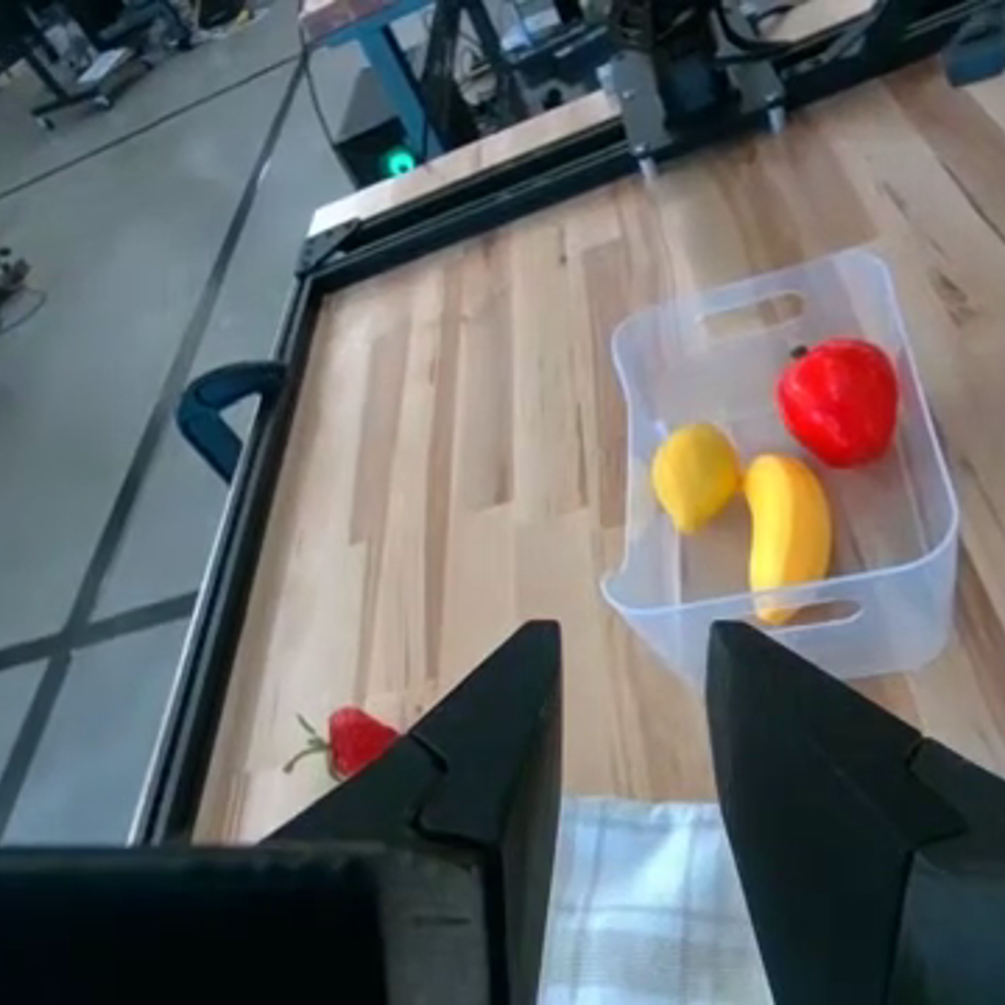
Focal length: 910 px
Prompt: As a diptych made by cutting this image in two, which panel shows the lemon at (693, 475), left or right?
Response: right

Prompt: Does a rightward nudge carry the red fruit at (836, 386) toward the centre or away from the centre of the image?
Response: away from the centre

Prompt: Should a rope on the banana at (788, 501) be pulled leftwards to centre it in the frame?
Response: yes

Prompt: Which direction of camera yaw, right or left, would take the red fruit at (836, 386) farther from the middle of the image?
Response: left

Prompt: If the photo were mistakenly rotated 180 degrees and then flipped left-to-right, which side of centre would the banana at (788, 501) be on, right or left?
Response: right

